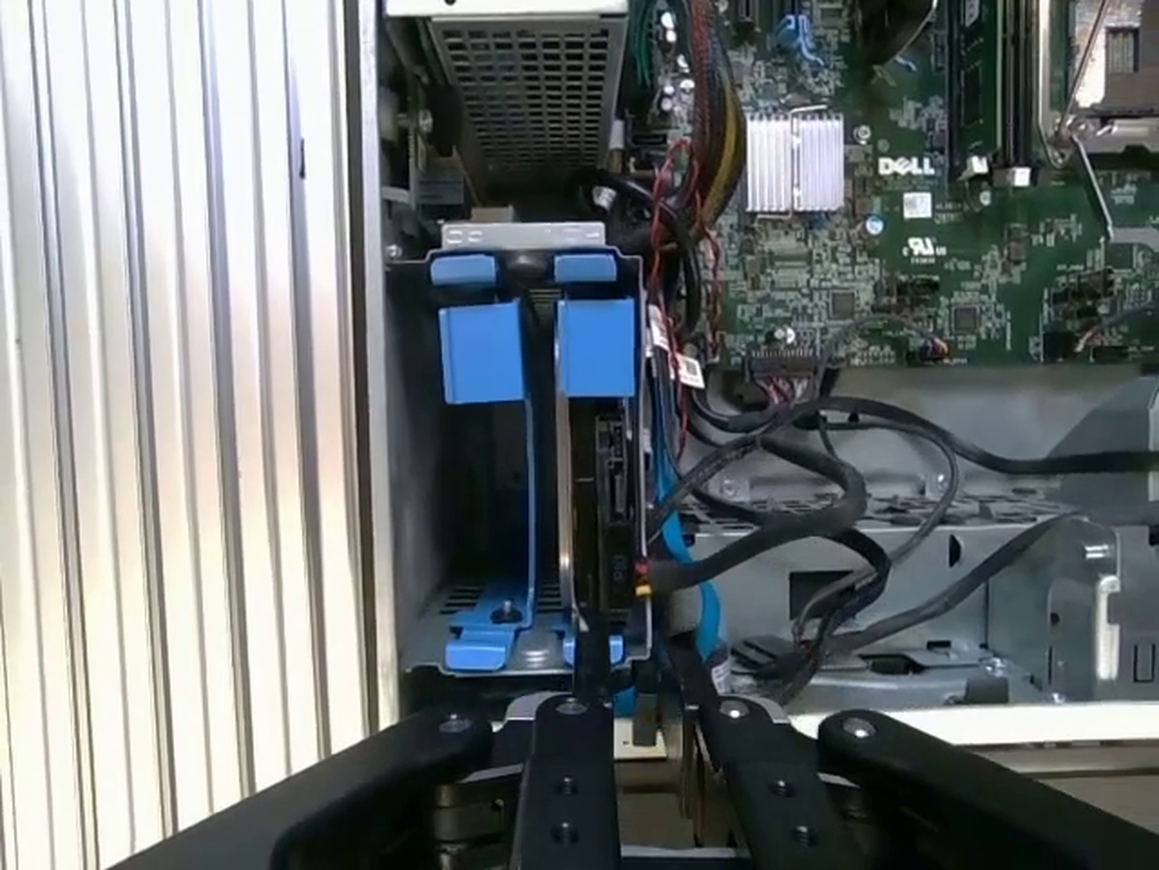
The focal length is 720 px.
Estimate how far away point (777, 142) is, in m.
0.323
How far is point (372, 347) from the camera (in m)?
0.182
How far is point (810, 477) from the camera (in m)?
0.332
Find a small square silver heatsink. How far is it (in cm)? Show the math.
Location: (794, 149)
Edges: (795, 113), (795, 211)
Size in pixels = 211 - 113 = 98 px
Physical size ≈ 4.4 cm
Distance from the camera = focal length * physical size / size in pixels = 720 * 4.4 / 98 = 32.3 cm
